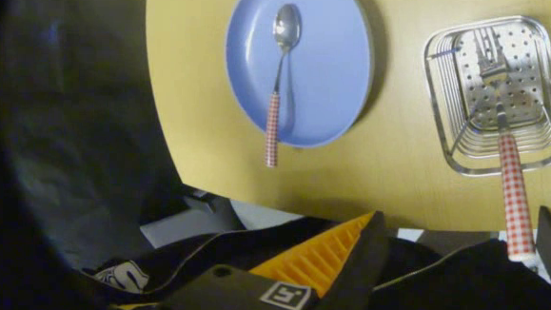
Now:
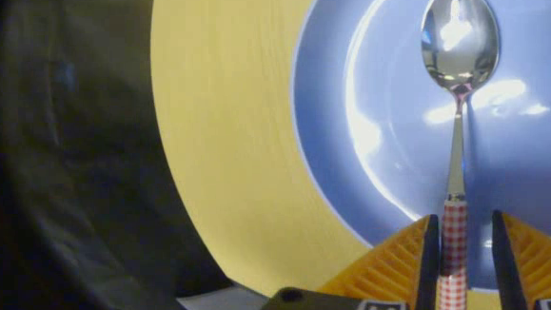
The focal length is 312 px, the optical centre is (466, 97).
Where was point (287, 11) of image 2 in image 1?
[231, 6]
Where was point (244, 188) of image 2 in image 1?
[204, 100]
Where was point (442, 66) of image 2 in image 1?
[280, 39]
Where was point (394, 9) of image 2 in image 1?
[268, 12]
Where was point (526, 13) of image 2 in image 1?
[311, 17]
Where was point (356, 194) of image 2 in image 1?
[249, 95]
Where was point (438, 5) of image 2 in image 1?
[281, 12]
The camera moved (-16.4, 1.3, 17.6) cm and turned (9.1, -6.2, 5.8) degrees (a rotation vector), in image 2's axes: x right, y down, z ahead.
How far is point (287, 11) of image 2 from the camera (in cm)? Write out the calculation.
In image 1: (231, 6)
Lens distortion: too large to triangulate
Estimated depth ≈ 18.3 cm
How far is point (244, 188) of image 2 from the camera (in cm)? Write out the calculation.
In image 1: (204, 100)
Lens distortion: too large to triangulate
Estimated depth ≈ 21.0 cm
